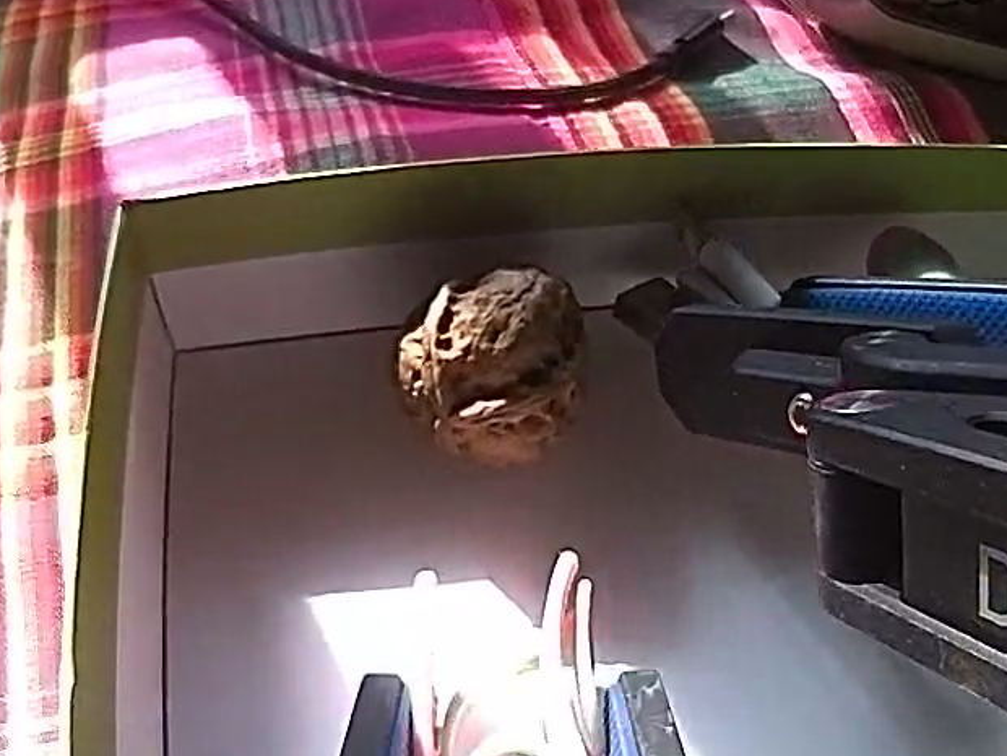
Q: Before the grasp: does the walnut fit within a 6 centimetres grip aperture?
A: Yes.
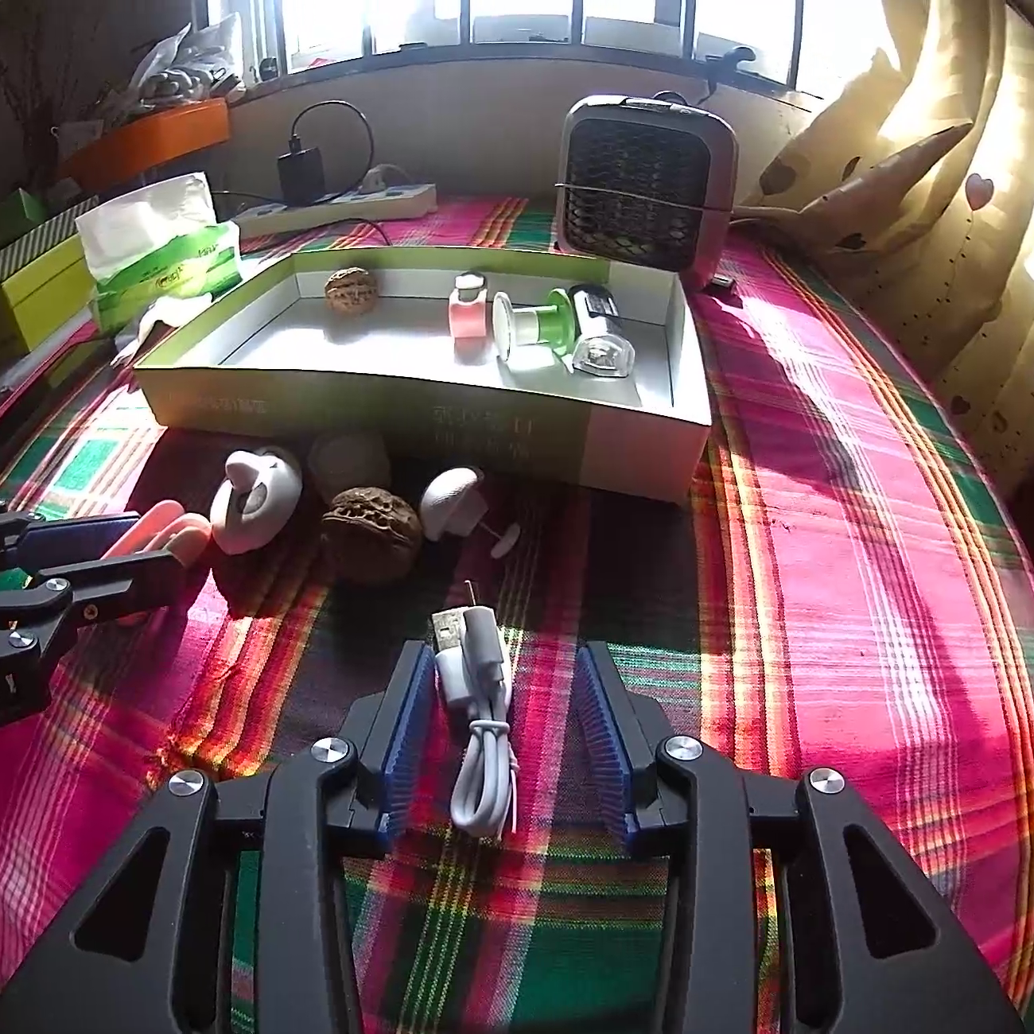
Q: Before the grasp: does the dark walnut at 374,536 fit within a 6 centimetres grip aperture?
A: Yes.
